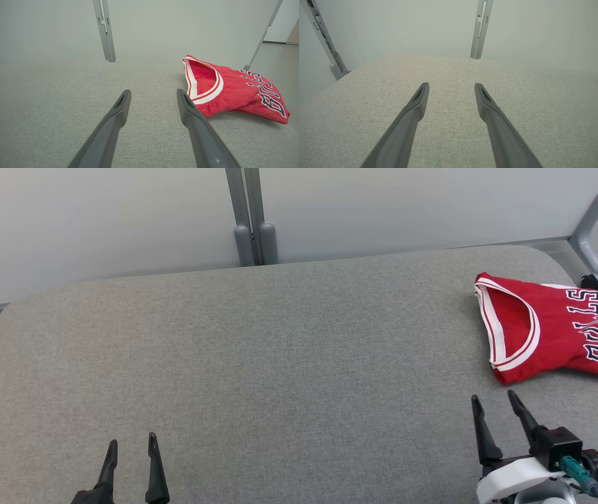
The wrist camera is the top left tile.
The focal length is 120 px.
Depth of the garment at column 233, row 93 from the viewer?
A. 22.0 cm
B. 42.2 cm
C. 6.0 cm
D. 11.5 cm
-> A. 22.0 cm
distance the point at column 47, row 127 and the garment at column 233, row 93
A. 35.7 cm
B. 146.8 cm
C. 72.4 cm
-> A. 35.7 cm
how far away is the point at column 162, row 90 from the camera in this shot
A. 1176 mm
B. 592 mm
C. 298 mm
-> C. 298 mm
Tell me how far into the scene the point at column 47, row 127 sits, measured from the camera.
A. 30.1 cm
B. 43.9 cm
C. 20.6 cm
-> C. 20.6 cm
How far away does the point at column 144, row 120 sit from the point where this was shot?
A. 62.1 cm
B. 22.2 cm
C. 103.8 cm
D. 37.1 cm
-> B. 22.2 cm
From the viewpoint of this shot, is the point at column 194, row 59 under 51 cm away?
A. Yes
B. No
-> A. Yes
